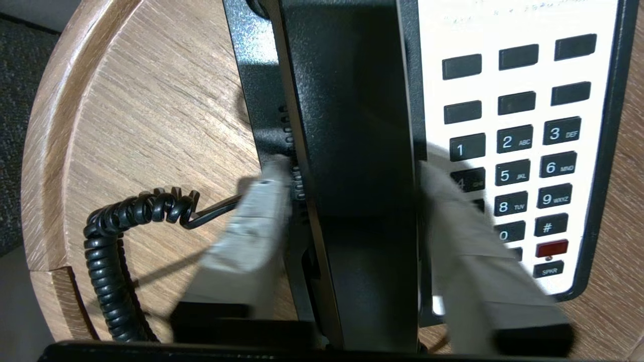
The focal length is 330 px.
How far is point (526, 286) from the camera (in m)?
0.083
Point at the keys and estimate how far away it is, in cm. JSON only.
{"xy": [513, 173], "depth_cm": 14.7}
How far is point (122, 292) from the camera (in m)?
0.185
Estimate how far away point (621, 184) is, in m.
0.203
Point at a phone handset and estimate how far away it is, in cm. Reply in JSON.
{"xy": [352, 151], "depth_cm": 11.1}
